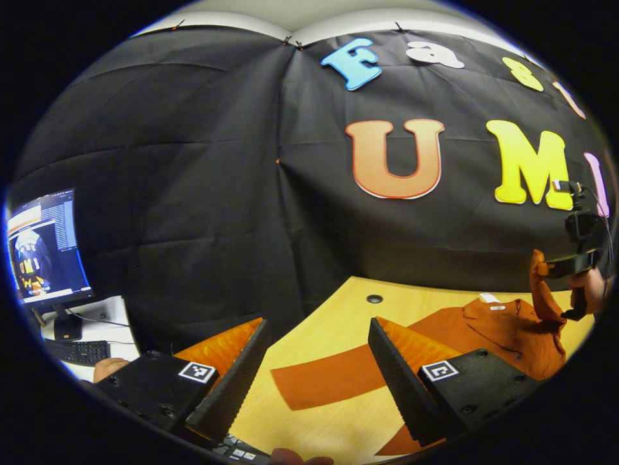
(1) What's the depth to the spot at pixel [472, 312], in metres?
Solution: 0.396 metres
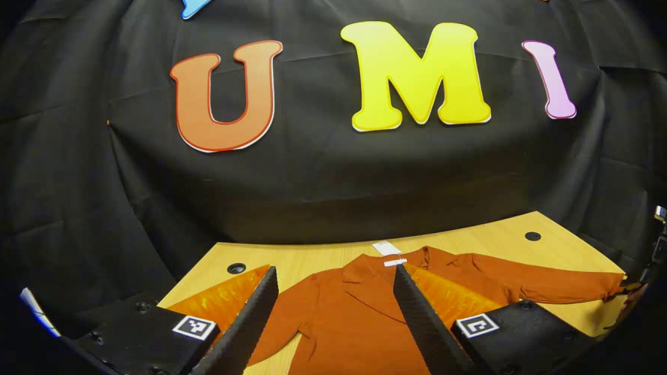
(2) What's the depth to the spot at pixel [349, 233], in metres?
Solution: 0.650 metres
